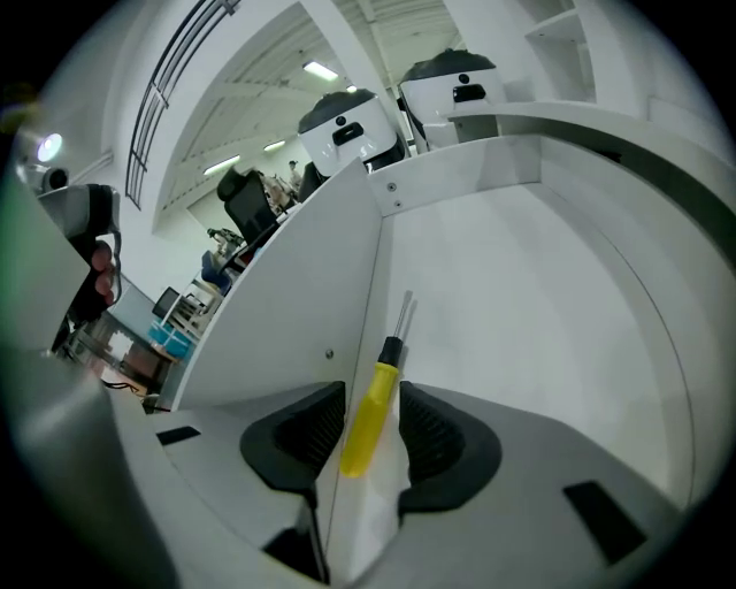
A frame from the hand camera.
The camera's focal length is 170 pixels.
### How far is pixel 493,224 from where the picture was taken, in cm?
18.6

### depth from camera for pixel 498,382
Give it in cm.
9.8

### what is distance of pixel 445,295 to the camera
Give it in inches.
6.3

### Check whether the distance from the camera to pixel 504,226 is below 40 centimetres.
Yes

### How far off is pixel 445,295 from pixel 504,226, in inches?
5.1

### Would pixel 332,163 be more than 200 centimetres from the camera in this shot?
No

